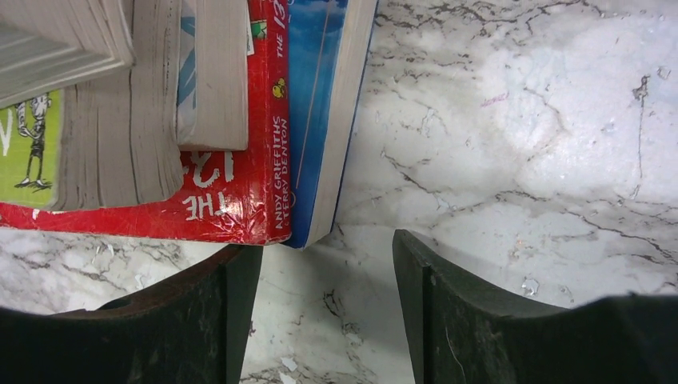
Query: In order to align with the red book at 229,206, should the arm translate left or right?
Result: Left
Query: How far must the fingertips go to be at the blue book at 328,46? Roughly is fine. Spell it out.
Result: Eight centimetres
